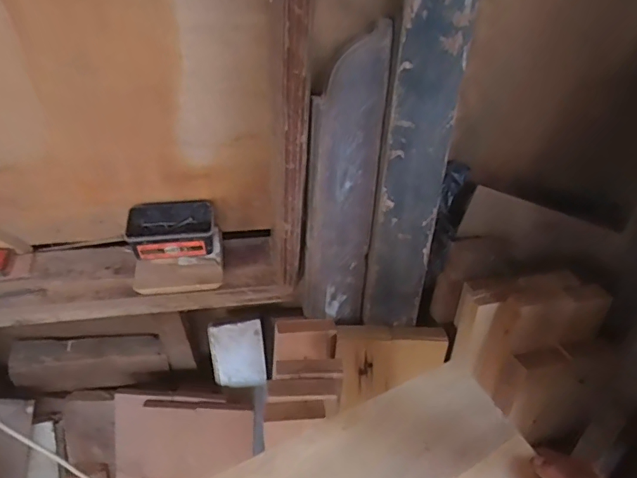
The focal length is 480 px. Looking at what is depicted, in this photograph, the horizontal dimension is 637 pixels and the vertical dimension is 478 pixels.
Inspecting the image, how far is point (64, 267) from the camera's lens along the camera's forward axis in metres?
0.847

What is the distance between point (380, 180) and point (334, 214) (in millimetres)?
95

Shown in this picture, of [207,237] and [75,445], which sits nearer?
[207,237]

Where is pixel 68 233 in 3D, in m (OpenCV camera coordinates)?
(-0.449, -0.010, 0.872)

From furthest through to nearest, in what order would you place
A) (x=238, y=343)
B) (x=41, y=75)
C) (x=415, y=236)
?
(x=238, y=343), (x=415, y=236), (x=41, y=75)

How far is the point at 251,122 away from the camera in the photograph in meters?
0.749

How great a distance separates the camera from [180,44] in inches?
25.52

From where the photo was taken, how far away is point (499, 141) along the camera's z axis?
3.129ft

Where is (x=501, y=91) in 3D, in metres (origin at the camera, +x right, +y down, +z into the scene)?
(0.317, -0.256, 0.843)

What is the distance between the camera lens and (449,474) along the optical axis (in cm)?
49.2

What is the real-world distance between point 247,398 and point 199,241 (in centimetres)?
40.0

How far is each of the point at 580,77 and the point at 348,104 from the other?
299 millimetres

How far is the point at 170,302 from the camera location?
84.9 centimetres

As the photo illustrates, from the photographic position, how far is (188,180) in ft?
2.676

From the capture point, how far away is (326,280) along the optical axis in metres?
0.835

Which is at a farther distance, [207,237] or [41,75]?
[207,237]

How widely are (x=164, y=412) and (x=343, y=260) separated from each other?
477mm

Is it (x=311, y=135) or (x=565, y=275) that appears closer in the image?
(x=311, y=135)

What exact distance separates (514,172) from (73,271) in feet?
2.867

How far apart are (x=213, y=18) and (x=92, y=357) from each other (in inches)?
28.99

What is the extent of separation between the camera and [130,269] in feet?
2.831

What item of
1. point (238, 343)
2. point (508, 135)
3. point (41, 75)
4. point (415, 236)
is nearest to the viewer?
point (41, 75)

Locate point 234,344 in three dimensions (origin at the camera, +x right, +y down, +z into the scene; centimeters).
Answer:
(-17.6, 22.0, 100.9)
